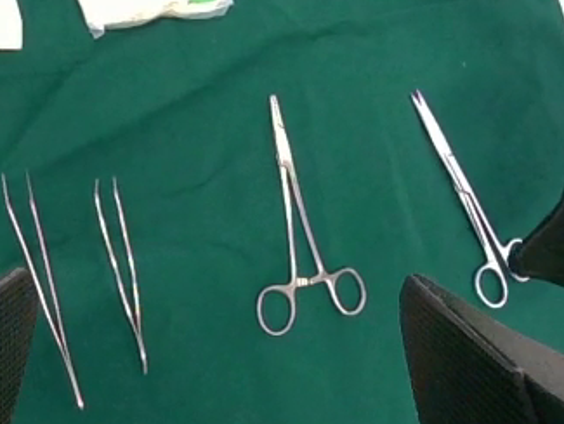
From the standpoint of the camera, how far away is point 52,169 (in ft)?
1.096

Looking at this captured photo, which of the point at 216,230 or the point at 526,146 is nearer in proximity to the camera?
the point at 216,230

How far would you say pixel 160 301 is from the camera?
0.355 m

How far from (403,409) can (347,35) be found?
0.790 feet

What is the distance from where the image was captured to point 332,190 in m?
0.423

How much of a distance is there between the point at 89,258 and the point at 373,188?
190mm

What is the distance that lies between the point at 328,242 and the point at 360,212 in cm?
3.1

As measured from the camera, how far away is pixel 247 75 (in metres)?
0.401

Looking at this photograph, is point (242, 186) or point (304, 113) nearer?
point (242, 186)

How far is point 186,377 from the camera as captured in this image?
1.173 ft

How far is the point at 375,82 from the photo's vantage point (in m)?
0.453

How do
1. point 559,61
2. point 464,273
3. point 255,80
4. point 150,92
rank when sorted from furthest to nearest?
point 559,61
point 464,273
point 255,80
point 150,92

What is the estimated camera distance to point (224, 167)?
0.386 metres

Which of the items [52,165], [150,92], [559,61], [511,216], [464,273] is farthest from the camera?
[559,61]

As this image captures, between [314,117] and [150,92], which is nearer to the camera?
[150,92]

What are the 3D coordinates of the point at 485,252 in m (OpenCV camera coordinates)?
(0.141, 0.028, 0.484)

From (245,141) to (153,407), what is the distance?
15.6cm

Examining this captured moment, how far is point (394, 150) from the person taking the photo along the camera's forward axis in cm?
45.4

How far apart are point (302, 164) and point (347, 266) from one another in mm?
69

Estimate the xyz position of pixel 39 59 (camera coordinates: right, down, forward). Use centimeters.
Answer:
(-12.3, -7.7, 33.6)

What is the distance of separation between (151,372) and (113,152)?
0.116 m

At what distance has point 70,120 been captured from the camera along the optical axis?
0.341m

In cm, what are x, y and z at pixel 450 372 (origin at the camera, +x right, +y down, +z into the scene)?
(2.8, 2.7, 11.7)
